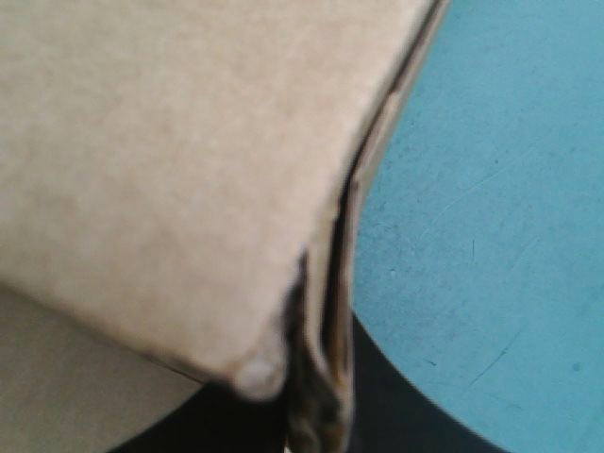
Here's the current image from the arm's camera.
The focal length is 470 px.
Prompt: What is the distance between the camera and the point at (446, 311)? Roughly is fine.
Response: 10 inches

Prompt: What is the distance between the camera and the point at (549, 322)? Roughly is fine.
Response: 10 inches

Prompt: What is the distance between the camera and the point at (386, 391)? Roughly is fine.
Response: 3 inches

